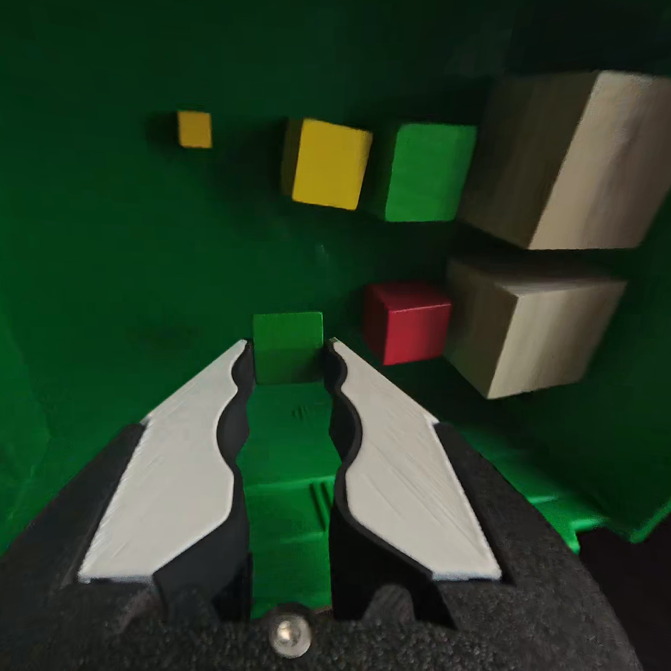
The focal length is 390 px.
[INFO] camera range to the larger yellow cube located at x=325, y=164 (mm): 141
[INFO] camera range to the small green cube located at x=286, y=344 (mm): 136
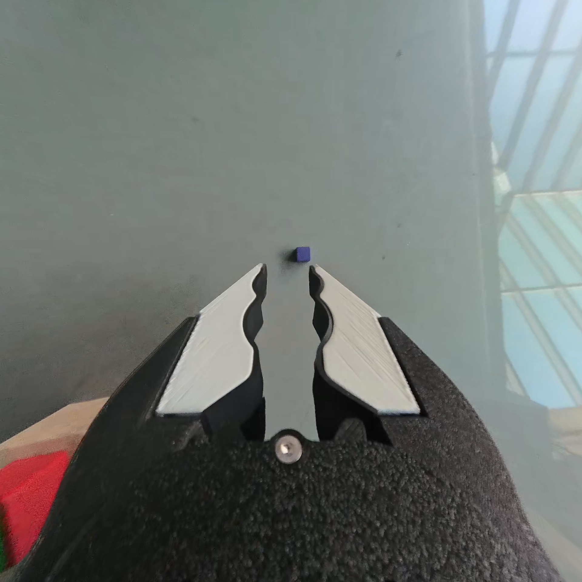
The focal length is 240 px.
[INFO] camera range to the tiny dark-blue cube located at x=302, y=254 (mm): 177
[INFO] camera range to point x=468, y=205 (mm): 196
